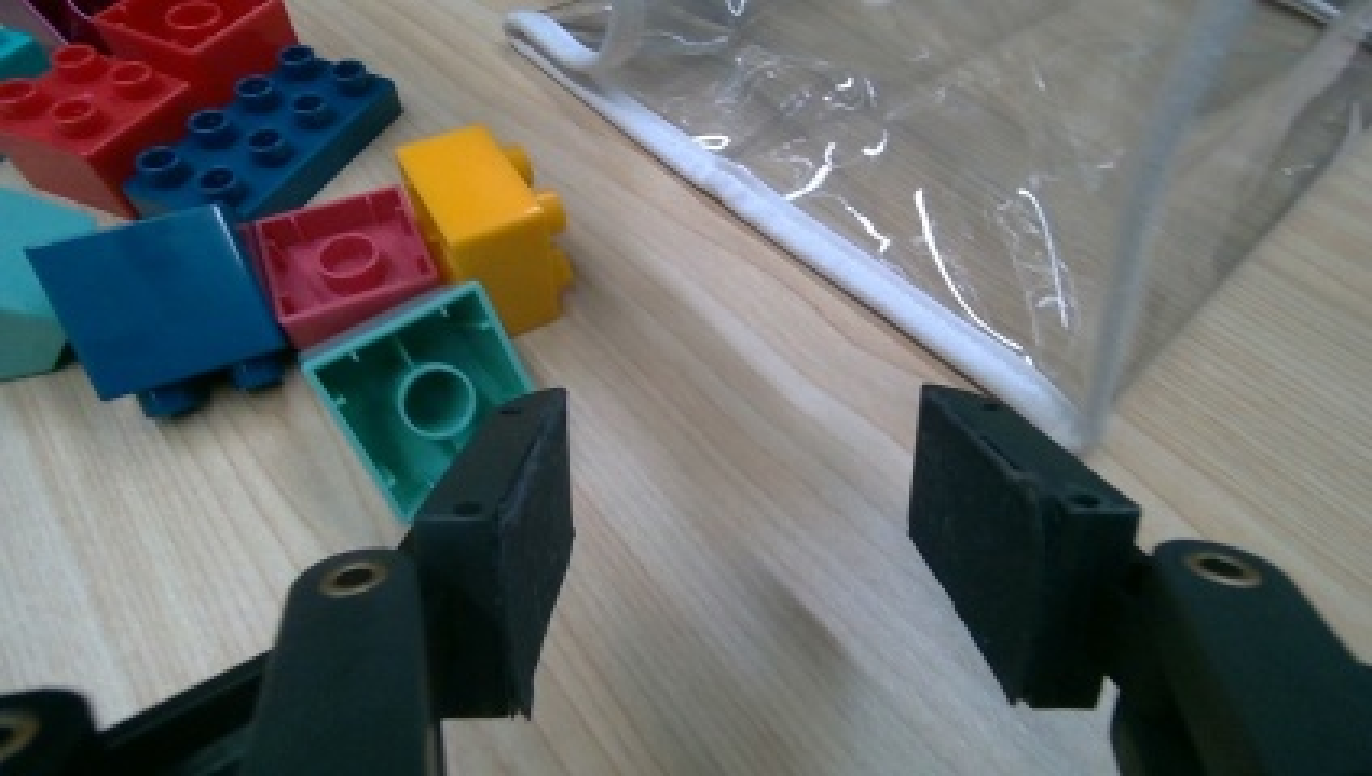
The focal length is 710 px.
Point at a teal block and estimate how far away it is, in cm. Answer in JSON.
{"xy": [415, 373], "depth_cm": 12.3}
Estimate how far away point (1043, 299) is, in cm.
17.1
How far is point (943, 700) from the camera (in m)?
0.119
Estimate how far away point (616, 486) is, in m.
0.137
